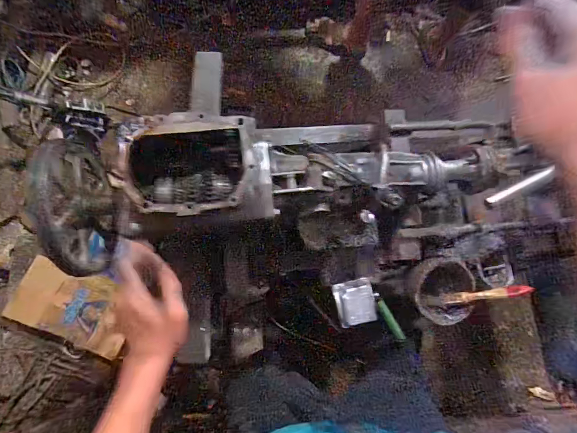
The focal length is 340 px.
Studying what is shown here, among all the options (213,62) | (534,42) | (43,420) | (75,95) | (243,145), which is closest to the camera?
(534,42)

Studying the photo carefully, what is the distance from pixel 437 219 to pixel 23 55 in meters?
1.540

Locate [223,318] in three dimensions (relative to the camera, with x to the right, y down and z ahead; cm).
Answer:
(-13.4, 20.9, 70.2)

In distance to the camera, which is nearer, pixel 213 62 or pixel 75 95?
pixel 213 62

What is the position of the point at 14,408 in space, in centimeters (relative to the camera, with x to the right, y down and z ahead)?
(-91.1, 63.8, 113.3)

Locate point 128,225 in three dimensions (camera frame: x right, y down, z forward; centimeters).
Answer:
(-23.4, 1.3, 49.9)

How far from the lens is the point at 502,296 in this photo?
1.922 feet

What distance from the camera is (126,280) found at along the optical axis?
39.7cm

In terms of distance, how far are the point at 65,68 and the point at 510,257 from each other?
1591 mm

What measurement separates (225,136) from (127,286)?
274 mm

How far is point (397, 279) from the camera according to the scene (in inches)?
26.59

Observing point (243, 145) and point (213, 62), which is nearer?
point (243, 145)

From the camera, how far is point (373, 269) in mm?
693

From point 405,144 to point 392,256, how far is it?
222 millimetres

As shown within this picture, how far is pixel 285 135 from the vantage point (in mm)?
775

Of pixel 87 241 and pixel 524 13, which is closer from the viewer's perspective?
pixel 524 13

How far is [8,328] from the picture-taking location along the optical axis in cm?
120.4

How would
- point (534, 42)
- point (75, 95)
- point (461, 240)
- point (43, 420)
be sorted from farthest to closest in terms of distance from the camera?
point (75, 95), point (43, 420), point (461, 240), point (534, 42)

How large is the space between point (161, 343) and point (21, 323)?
1168mm

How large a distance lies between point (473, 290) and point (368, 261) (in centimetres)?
19.4

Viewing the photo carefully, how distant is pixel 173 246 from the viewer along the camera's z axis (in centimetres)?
65.3

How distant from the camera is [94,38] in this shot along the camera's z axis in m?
1.351

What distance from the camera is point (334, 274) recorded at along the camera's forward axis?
718 mm
